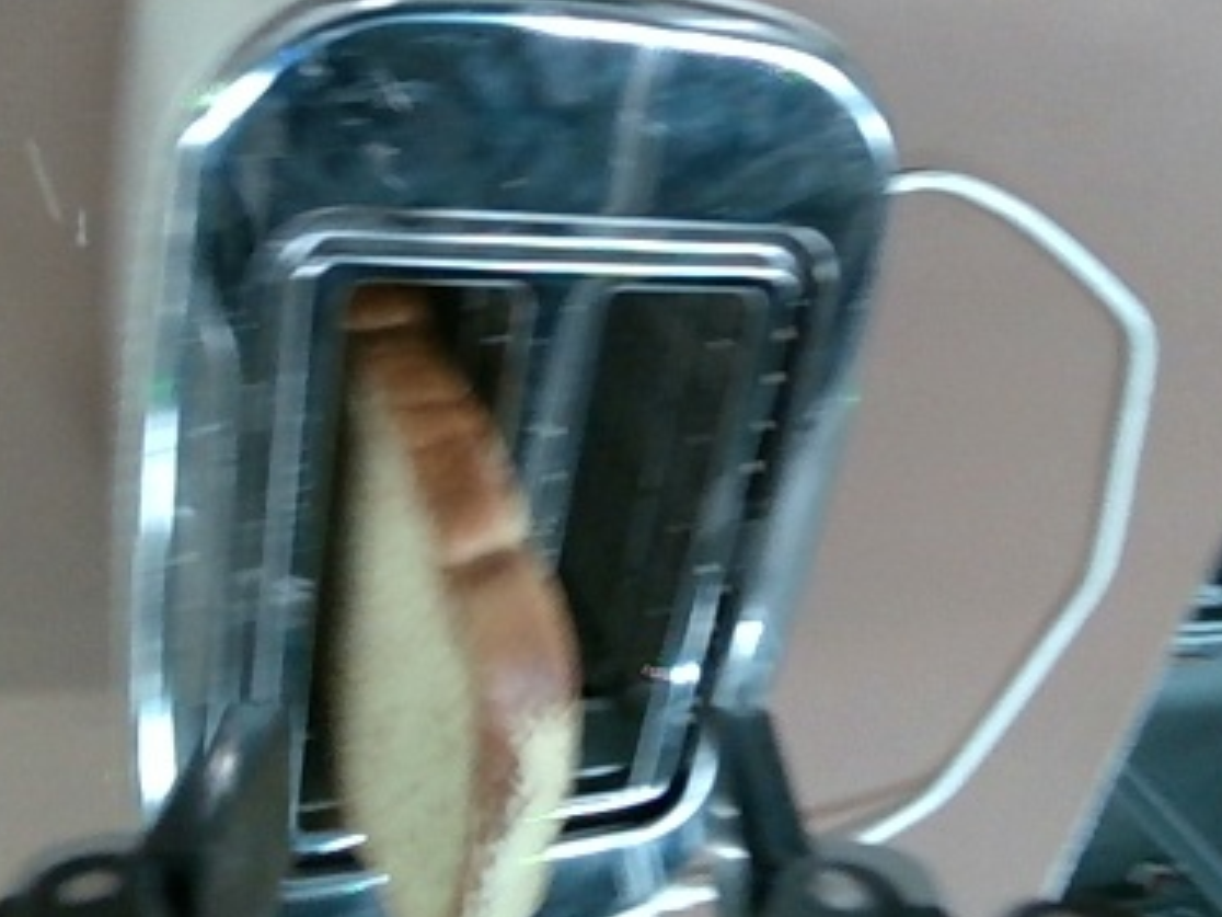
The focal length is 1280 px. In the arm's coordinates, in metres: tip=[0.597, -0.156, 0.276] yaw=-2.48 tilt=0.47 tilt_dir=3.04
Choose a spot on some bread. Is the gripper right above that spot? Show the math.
Bread: at (438, 672)
Going straight down, the gripper lands at: (371, 446)
Offset right in the image ≈ 0.001 m
Offset up in the image ≈ -0.023 m
Image right, in the arm's axes = (cos(yaw), sin(yaw)) = (cos(-2.48), sin(-2.48)) = (-0.789, -0.614)
Image up, in the arm's axes = (-sin(yaw), cos(yaw)) = (0.614, -0.789)
Move = offset right × image right + offset up × image up = 0.001 × (-0.789, -0.614) + (-0.023) × (0.614, -0.789) = (-0.015, 0.018) m
Target = tip + move = (0.597, -0.156) + (-0.015, 0.018) = (0.582, -0.138) m
Length of the move = √((-0.015)² + 0.018²) = 0.023 m
Lined up (within 0.02 m)? 0.023 ≥ 0.02, so no
